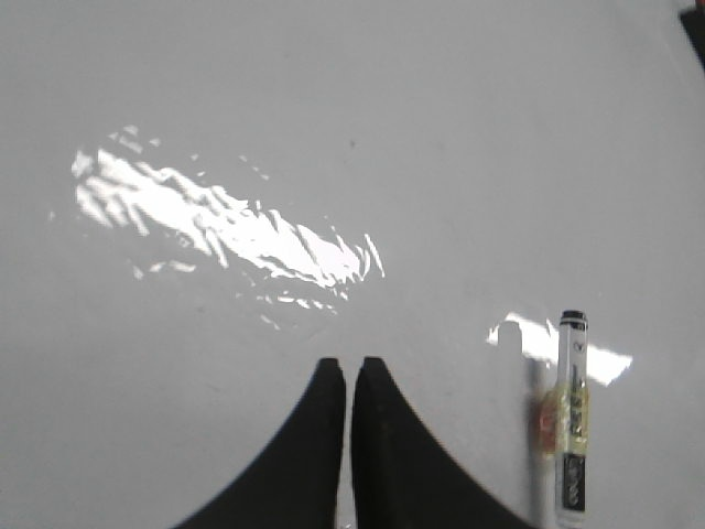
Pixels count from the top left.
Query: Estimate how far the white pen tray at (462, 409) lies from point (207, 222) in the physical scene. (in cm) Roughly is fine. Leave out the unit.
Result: not in the image
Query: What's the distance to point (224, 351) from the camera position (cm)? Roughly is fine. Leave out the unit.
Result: 22
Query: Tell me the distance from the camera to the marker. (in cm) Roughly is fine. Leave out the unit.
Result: 30
